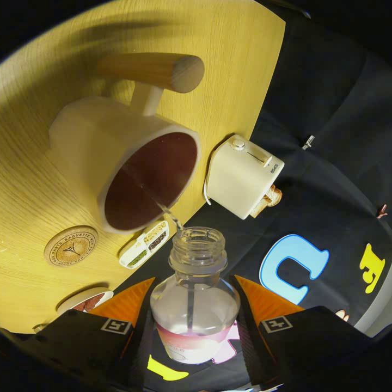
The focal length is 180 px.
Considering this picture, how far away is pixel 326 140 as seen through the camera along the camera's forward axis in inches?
29.70

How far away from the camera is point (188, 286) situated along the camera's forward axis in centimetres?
9.2

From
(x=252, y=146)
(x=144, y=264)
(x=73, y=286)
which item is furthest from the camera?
(x=144, y=264)

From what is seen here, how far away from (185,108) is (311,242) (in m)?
0.76

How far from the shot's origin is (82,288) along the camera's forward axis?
266mm

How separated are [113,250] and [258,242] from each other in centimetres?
52.0

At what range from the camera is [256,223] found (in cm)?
66.9

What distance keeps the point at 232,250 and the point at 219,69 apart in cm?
61.3

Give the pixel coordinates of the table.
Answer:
(3, 179)

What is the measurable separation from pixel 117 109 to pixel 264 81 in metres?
0.50

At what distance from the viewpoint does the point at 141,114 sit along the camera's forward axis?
2.68 inches

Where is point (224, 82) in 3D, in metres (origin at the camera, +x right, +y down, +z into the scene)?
(0.047, -0.225, 0.244)

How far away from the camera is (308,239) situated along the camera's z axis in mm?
639

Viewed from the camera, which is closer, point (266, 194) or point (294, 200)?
point (266, 194)

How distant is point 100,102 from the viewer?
8.0 centimetres

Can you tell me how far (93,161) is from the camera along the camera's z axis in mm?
57

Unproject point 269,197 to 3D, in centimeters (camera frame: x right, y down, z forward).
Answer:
(19.6, 0.3, 44.7)

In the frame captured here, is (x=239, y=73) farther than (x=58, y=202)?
Yes
